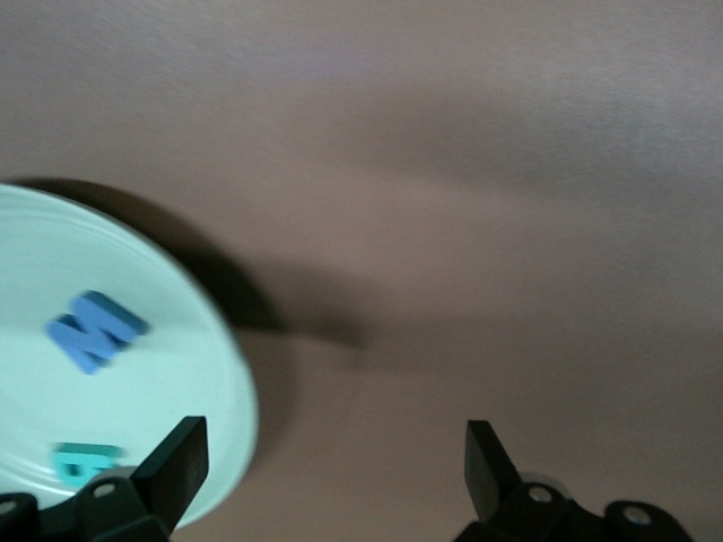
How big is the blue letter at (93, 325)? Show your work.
Real size: about 3.1 cm
Opposite edges: (71, 301), (118, 352)
Size in the image = sqrt((118 - 71)^2 + (352 - 301)^2) = 69 px
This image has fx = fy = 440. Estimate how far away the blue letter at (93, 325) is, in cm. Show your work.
Distance = focal length * real size / size in the image = 440 * 3.1 / 69 = 19.8 cm
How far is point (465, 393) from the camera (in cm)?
23.2
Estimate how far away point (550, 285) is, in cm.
20.7
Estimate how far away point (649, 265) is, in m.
0.203
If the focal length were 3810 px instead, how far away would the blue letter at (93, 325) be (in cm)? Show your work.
Distance = focal length * real size / size in the image = 3810 * 3.1 / 69 = 171.2 cm
